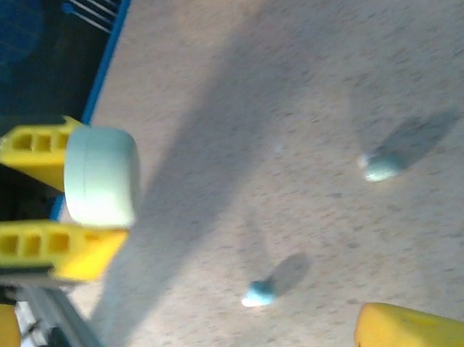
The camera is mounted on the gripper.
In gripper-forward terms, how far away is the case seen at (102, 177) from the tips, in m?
Roughly 0.063 m.

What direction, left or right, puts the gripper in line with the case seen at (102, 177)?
Left.

